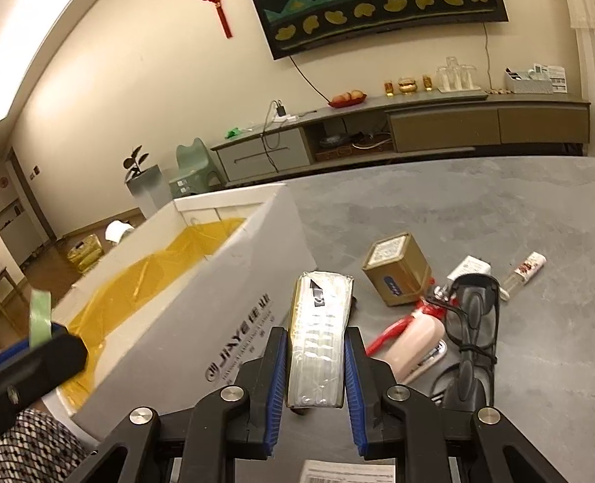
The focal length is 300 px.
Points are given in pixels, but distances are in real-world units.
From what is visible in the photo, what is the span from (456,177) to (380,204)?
0.162 m

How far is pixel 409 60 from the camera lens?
4.794 ft

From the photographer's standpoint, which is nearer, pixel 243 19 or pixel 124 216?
pixel 243 19

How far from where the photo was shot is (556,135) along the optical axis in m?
1.057

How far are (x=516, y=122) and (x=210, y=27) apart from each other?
202.6cm

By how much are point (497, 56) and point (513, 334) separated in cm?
183.5

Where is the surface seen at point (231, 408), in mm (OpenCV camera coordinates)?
(-18, 44, 70)

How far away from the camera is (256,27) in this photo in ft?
5.294

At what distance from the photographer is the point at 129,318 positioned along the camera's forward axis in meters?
0.382

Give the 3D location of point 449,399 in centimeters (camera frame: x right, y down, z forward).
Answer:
(10.6, 11.0, 17.1)

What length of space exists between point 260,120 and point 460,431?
2.159 meters

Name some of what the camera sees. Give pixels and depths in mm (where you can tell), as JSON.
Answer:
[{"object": "small tube", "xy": [521, 271], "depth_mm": 250}, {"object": "pink stapler", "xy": [416, 342], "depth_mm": 207}, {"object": "gold tin", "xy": [394, 277], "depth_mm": 270}, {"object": "long sideboard", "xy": [401, 131], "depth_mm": 1406}, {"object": "clear-wrapped packet", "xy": [317, 342]}]

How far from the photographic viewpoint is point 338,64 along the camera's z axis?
1.622m

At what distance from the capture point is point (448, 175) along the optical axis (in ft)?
1.635

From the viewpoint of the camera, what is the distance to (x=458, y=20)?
113.7cm

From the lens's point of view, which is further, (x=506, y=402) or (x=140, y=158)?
(x=140, y=158)

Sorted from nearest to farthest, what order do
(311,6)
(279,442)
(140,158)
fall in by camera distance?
(279,442)
(311,6)
(140,158)

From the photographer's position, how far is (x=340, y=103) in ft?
5.354
